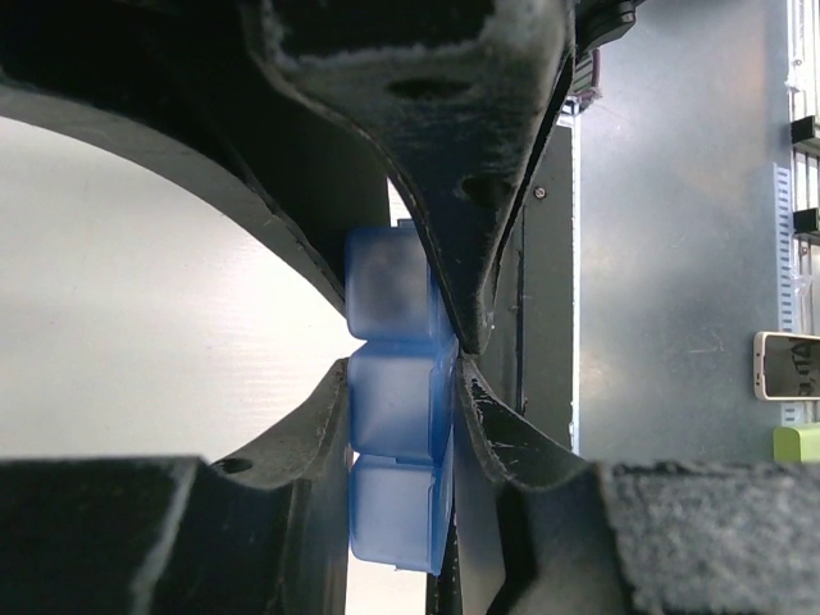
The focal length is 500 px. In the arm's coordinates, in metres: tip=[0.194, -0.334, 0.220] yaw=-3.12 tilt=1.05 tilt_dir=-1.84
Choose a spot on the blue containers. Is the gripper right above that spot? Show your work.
Blue containers: at (399, 396)
Going straight down, the gripper lands at: (408, 370)
Gap right in the picture ≈ -0.016 m
Gap up in the picture ≈ -0.006 m
Picture right, in the arm's axes = (cos(yaw), sin(yaw)) = (cos(-3.12), sin(-3.12)) = (-1.000, -0.022)
Picture up, in the arm's axes = (-sin(yaw), cos(yaw)) = (0.022, -1.000)
Move = gap right × picture right + gap up × picture up = -0.016 × (-1.000, -0.022) + (-0.006) × (0.022, -1.000) = (0.016, 0.006) m
Target = tip + move = (0.194, -0.334) + (0.016, 0.006) = (0.210, -0.328) m
Length of the move = √(0.016² + 0.006²) = 0.017 m
Lined up (within 0.02 m)? 0.017 < 0.02, so yes
